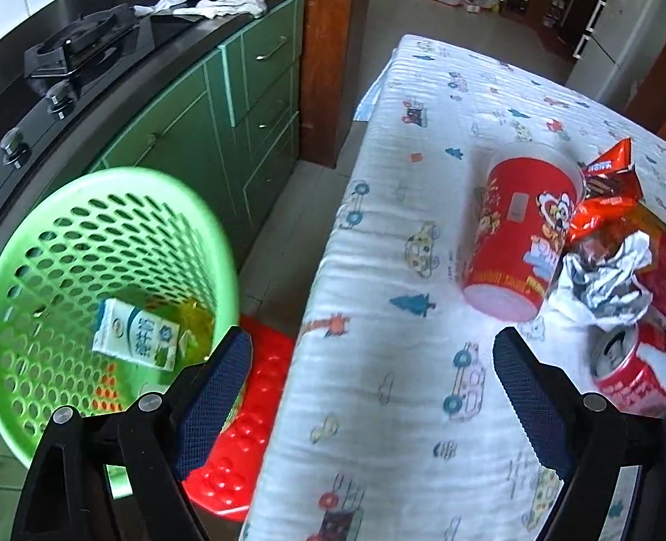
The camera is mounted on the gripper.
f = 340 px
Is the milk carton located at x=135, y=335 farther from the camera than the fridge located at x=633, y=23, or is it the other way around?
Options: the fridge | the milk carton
the fridge
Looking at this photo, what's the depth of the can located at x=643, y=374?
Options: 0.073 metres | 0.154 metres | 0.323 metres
0.154 metres
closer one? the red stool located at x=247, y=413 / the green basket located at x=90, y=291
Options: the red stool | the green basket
the green basket
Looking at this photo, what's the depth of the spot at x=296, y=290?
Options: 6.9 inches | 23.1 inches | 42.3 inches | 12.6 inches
42.3 inches
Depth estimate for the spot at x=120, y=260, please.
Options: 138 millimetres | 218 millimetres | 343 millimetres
343 millimetres
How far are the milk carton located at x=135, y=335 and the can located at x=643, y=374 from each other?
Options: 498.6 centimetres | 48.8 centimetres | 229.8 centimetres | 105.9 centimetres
48.8 centimetres
